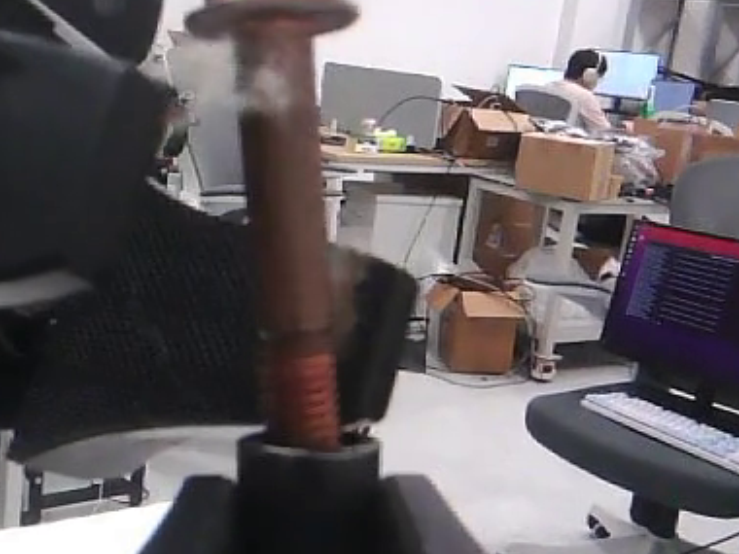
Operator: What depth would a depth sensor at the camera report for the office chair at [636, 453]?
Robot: approx. 1.76 m
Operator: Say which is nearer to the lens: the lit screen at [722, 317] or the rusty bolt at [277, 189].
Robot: the rusty bolt
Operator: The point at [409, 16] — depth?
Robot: approx. 4.78 m
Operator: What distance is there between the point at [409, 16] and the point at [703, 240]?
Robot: approx. 3.10 m
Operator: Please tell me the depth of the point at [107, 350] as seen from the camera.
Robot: approx. 0.15 m
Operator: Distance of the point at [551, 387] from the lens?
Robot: approx. 3.23 m
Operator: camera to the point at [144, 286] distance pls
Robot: approx. 0.15 m
